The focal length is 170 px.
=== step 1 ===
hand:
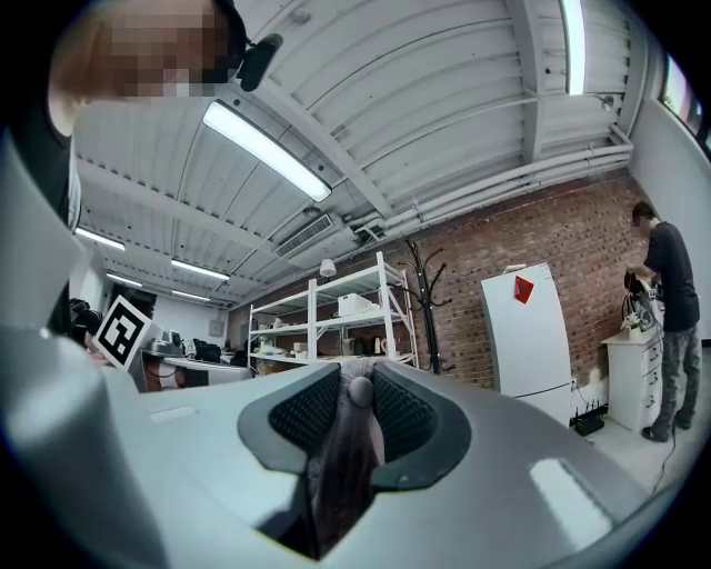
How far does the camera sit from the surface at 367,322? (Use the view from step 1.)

2.06m.

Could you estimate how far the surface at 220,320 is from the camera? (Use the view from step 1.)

5.40m.

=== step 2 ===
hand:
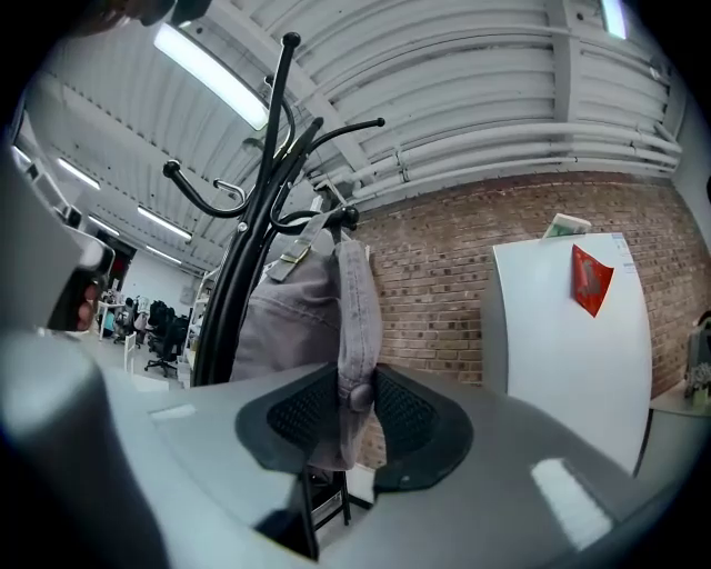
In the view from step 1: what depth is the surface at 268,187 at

1.66m.

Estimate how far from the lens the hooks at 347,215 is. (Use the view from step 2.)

0.18m.

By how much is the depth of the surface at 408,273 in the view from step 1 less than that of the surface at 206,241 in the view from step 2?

1.20m.

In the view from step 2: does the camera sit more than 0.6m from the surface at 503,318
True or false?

False.

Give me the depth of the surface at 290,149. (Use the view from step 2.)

0.25m.

